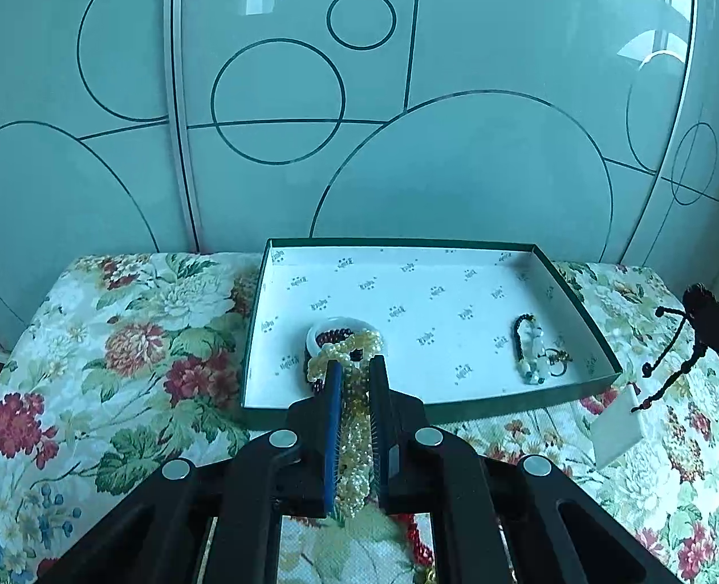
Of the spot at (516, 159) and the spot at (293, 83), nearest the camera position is the spot at (293, 83).
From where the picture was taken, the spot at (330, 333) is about 30 cm away.
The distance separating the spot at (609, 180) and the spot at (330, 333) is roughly 47 cm.
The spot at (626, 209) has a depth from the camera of 45 cm.
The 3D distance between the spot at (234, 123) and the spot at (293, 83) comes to 8 cm.
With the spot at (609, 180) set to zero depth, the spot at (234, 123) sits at -8 cm.
